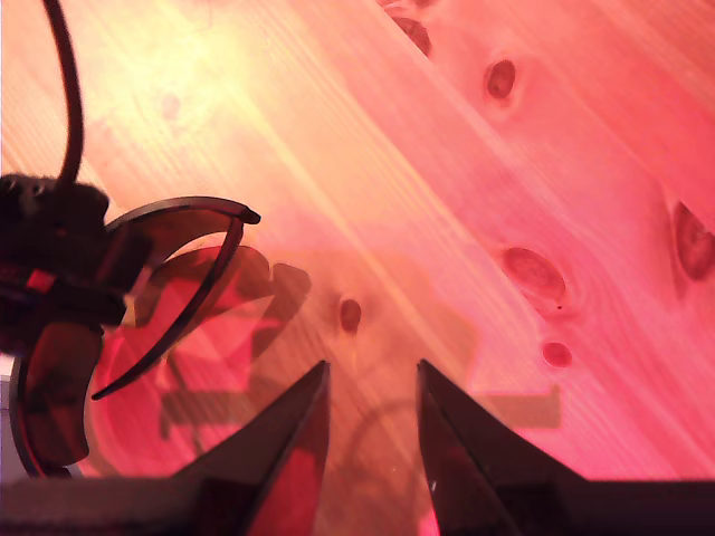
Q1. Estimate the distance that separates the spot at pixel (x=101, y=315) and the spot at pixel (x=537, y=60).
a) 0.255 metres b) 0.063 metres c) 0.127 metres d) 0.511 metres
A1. a) 0.255 metres

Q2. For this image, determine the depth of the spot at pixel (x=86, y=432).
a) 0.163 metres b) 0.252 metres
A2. b) 0.252 metres

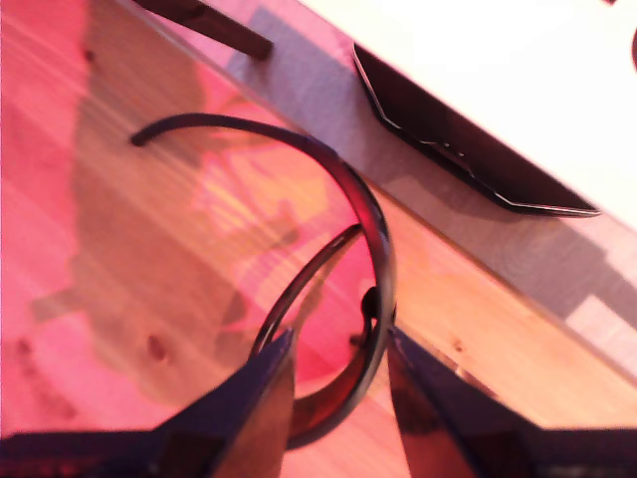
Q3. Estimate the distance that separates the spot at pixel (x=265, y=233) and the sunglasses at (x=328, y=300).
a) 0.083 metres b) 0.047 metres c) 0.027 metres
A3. b) 0.047 metres

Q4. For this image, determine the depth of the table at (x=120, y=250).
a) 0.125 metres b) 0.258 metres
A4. b) 0.258 metres

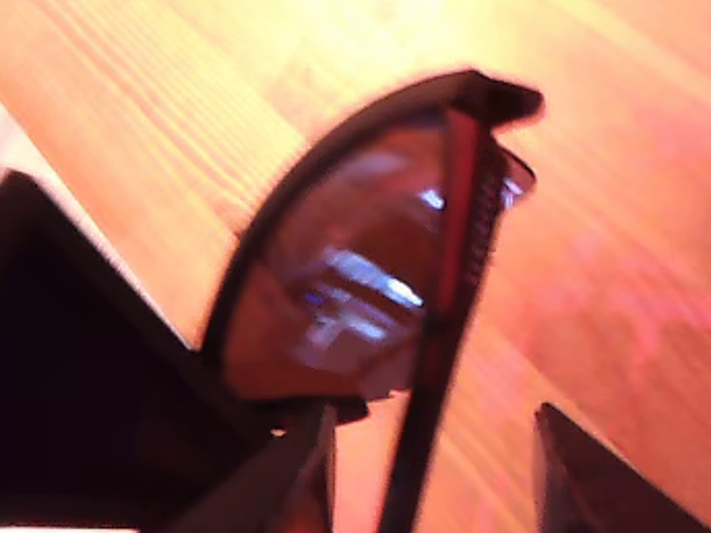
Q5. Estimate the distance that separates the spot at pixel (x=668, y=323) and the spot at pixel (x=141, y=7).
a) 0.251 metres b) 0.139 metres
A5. a) 0.251 metres

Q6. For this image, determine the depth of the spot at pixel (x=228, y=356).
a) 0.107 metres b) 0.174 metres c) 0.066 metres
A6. b) 0.174 metres

